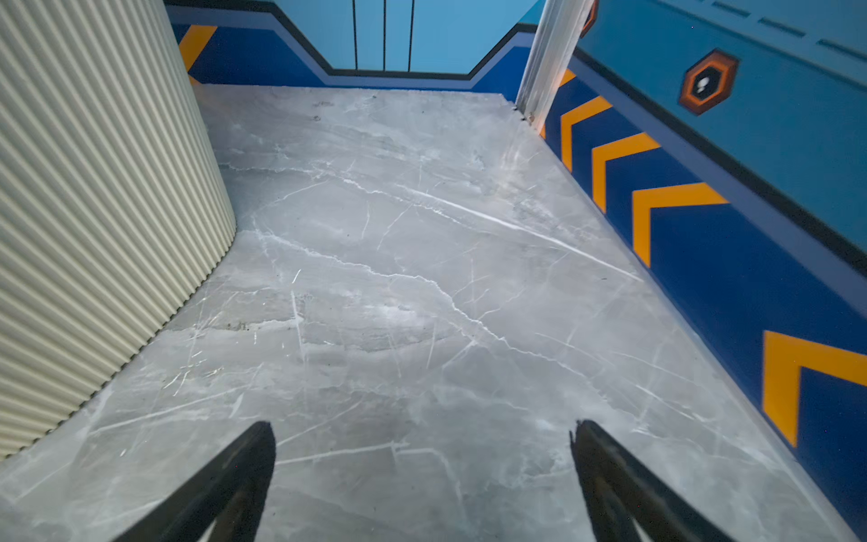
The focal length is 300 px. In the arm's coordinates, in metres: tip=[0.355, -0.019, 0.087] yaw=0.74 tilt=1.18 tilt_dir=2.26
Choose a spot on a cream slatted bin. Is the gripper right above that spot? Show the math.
Cream slatted bin: at (118, 219)
Going straight down, the gripper lands at: (403, 477)
Offset right in the picture ≈ -0.139 m
Offset up in the picture ≈ 0.085 m
Picture right, in the arm's axes = (cos(yaw), sin(yaw)) = (cos(0.74), sin(0.74)) = (0.738, 0.674)
Picture up, in the arm's axes = (-sin(yaw), cos(yaw)) = (-0.674, 0.738)
Move = offset right · picture right + offset up · picture up = -0.139 · (0.738, 0.674) + 0.085 · (-0.674, 0.738) = (-0.160, -0.031) m
Target = tip + move = (0.355, -0.019) + (-0.160, -0.031) = (0.195, -0.050) m
Length of the move = √((-0.160)² + (-0.031)²) = 0.163 m
Lined up (within 0.02 m)? 0.163 ≥ 0.02, so no
